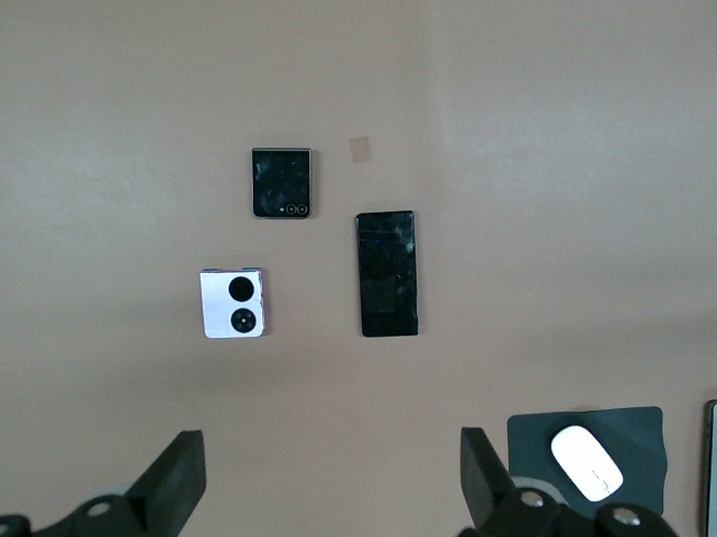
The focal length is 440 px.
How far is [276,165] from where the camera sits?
1.718 feet

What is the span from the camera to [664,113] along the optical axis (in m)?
0.53

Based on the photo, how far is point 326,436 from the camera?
1.895 feet

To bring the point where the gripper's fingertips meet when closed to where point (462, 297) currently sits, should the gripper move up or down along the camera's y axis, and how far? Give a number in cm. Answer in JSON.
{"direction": "up", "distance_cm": 3.2}

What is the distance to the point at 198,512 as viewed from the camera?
1.939 feet

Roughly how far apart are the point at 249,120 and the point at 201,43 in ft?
0.35

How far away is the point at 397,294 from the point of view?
0.55 meters

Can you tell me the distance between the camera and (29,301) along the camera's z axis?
1.826 ft

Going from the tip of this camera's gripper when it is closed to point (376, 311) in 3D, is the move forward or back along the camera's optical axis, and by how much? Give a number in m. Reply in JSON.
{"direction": "forward", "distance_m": 0.389}

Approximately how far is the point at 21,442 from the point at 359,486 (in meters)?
0.46

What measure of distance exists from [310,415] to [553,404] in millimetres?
321

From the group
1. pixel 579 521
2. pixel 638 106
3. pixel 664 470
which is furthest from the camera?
pixel 664 470

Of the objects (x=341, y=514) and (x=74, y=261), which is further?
(x=341, y=514)

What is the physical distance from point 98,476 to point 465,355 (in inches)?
20.55

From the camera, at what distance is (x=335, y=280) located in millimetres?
554

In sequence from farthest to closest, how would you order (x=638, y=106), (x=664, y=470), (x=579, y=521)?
(x=664, y=470) > (x=638, y=106) > (x=579, y=521)

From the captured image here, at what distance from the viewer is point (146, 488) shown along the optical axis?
0.376ft

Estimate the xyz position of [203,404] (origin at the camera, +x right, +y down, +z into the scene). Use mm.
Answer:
(-210, 174, 573)

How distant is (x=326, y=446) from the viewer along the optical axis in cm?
57.9

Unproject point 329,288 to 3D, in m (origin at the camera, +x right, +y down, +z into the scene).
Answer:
(-0.041, 0.019, 0.555)

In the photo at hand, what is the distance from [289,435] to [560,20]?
2.034 feet

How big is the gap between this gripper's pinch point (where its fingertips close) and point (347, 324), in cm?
39.6

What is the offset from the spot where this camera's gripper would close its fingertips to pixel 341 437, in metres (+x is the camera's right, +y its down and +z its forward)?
(-0.018, 0.157, 0.413)

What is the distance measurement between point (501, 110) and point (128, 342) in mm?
557

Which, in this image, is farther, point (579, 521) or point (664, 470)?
point (664, 470)

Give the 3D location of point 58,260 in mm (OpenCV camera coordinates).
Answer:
(-388, -17, 550)

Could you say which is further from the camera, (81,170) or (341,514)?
(341,514)
